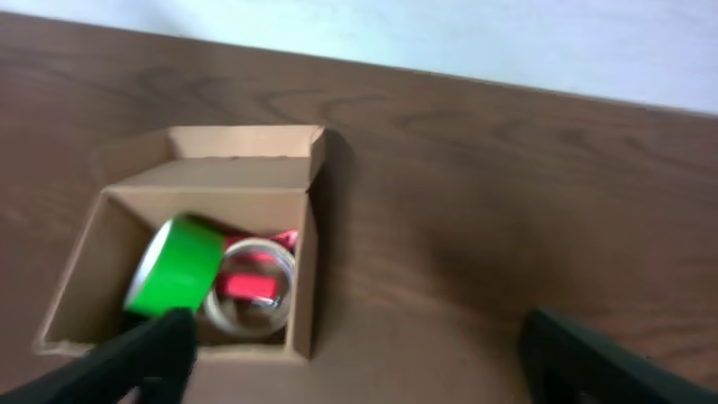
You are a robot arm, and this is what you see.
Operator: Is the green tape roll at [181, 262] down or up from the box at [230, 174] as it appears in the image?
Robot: Down
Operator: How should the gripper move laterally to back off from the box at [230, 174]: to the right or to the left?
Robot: Right
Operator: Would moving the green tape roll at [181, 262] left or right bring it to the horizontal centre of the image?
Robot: Right
